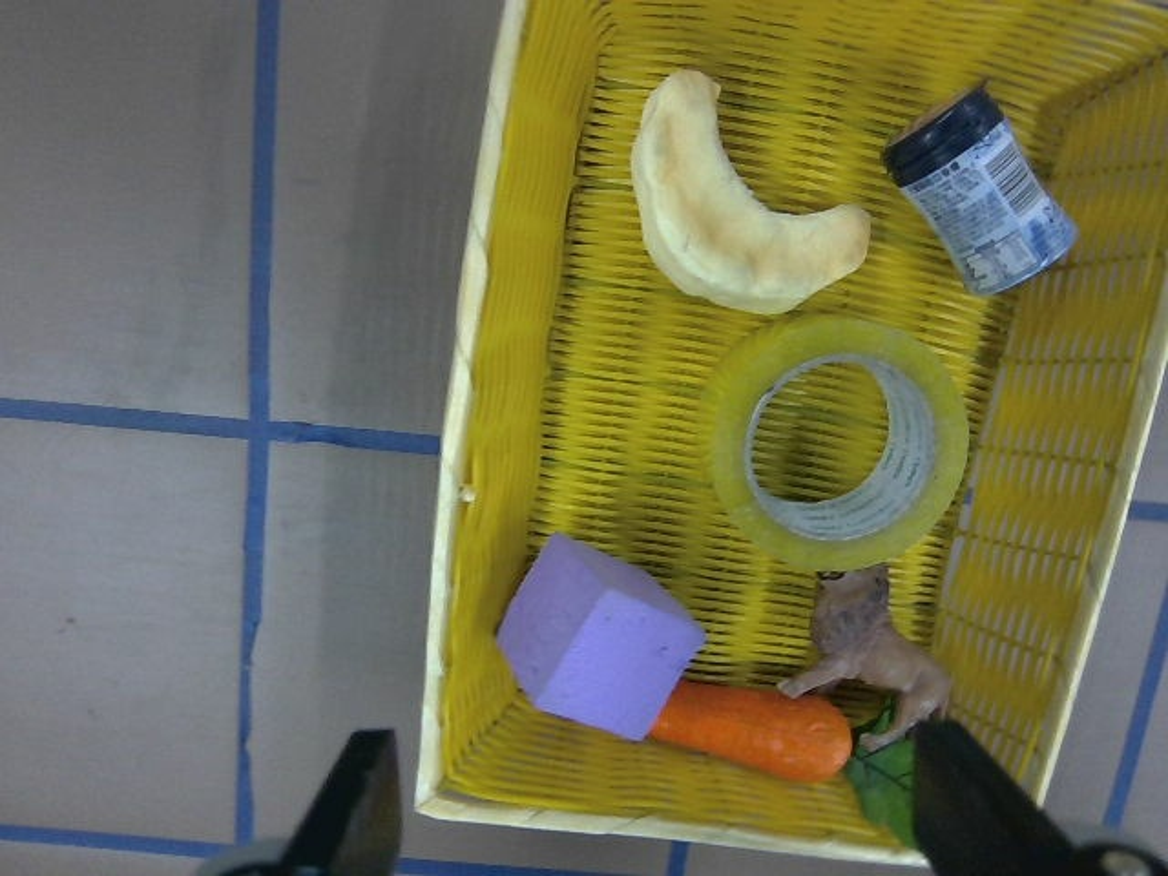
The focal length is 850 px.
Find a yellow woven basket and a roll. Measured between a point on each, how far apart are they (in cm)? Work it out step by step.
Yellow woven basket: pixel (573, 437), depth ≈ 40.7 cm
Roll: pixel (862, 528), depth ≈ 37.6 cm
Gap in the image plane ≈ 13.5 cm
Depth gap = 40.7 − 37.6 = 3.1 cm
Distance = √(gap in the image plane² + depth gap²) = √(13.5² + 3.1²) = 13.9 cm
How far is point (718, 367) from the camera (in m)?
0.401
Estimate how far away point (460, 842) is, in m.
0.464
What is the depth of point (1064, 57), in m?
0.359
